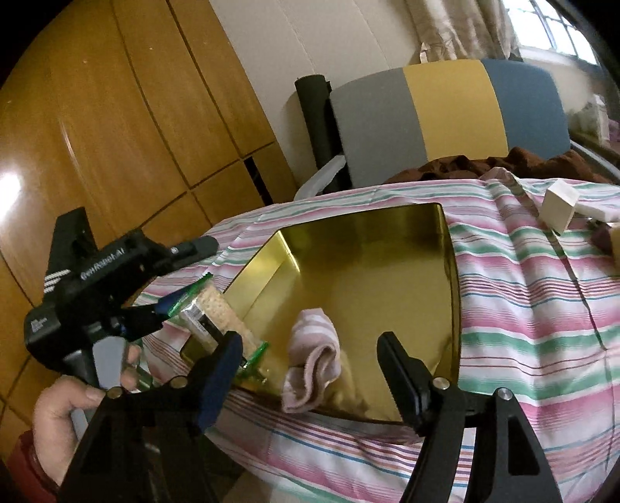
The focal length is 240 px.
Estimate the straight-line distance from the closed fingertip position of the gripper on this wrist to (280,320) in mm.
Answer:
176

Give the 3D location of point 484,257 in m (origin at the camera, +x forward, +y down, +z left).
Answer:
(0.232, -0.015, -0.215)

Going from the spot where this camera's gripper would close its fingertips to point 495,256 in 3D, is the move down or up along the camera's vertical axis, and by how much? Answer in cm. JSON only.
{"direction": "up", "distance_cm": 5.4}

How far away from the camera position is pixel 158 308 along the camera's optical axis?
0.192 meters

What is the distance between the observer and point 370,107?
834 mm

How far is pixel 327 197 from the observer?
1.915 ft

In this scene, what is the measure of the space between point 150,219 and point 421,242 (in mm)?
864

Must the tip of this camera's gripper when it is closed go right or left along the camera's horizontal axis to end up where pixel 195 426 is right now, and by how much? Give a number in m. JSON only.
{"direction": "left", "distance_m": 0.038}

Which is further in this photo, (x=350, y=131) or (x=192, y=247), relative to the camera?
(x=350, y=131)

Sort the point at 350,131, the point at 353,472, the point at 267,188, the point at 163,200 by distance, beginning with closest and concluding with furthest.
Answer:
the point at 353,472 → the point at 163,200 → the point at 350,131 → the point at 267,188

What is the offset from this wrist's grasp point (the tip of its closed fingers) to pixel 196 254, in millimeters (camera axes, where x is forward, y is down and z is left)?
(30, -48, 82)

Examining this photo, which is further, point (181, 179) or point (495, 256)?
point (181, 179)

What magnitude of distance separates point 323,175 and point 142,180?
0.693 metres

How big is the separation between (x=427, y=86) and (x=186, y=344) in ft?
3.696

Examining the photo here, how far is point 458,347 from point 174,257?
203 millimetres

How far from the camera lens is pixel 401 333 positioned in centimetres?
21.6

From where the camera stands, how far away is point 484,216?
291mm

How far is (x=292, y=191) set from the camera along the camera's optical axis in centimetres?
149.6

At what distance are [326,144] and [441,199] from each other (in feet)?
2.932

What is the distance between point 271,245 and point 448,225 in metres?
0.282

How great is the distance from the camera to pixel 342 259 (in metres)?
0.352

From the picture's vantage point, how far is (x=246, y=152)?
3.751 feet

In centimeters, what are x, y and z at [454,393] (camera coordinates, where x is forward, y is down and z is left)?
(6.6, 4.5, -5.3)

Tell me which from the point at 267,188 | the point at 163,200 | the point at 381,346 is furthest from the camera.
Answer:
the point at 267,188

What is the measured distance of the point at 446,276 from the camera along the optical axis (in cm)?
24.4

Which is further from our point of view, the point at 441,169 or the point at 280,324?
the point at 441,169

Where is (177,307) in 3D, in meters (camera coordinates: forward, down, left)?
(0.195, 0.035, 0.121)
